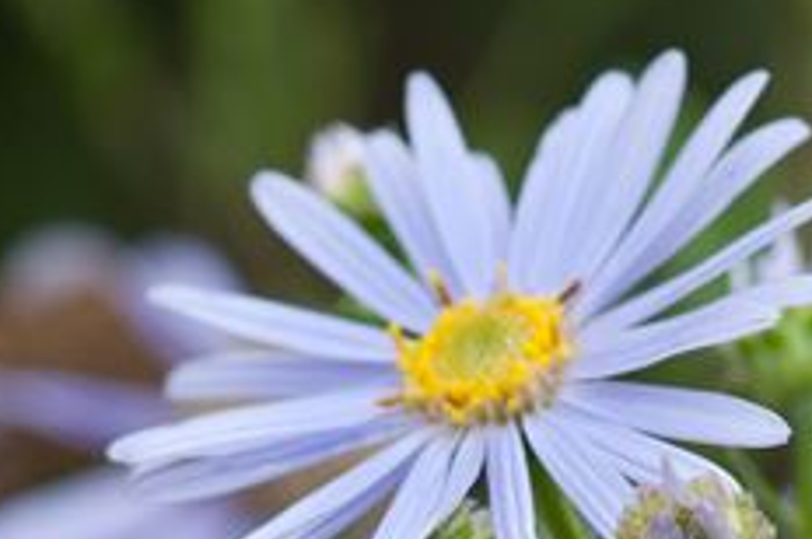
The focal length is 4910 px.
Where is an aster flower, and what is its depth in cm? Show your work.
Pixel: (484, 334)
Edges: (155, 488), (806, 131)
Span in the image = sqrt((806 - 155)**2 + (488 - 131)**2) = 742 px
Actual span ~ 4.4 cm
Distance from the camera = focal length * actual span / span in the image = 4910 * 4.4 / 742 = 29.1 cm
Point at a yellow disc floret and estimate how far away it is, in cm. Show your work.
Pixel: (484, 358)
Edges: (404, 386), (568, 330)
Span in the image = sqrt((568 - 404)**2 + (386 - 330)**2) = 173 px
Actual span ~ 1.0 cm
Distance from the camera = focal length * actual span / span in the image = 4910 * 1.0 / 173 = 28.4 cm
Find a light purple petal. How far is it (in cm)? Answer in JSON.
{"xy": [306, 523], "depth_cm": 28.0}
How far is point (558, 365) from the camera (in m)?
0.29
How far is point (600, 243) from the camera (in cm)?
29.3
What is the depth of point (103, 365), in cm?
42.8
